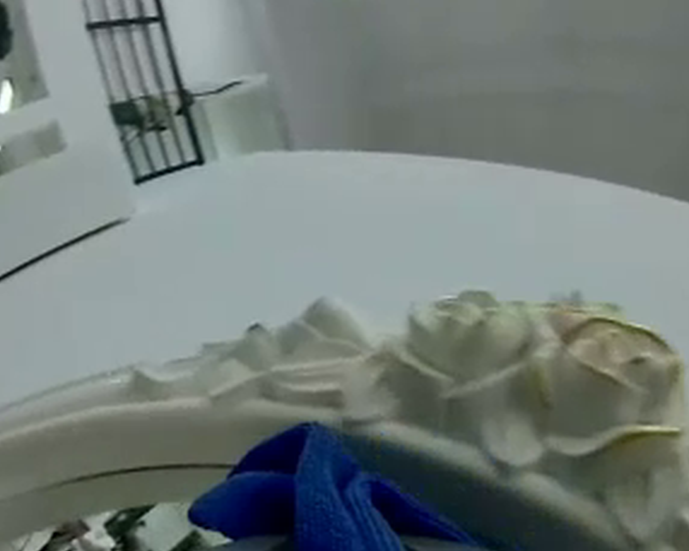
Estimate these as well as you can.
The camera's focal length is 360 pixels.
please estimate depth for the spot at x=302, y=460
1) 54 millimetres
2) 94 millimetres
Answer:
2
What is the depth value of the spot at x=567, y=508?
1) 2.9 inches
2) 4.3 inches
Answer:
1
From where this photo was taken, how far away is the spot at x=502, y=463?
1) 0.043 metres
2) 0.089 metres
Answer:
2
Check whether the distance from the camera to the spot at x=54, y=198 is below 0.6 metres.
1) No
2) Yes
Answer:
1
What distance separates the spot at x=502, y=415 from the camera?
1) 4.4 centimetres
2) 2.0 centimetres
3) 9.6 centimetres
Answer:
3
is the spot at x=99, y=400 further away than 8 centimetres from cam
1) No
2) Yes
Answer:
2
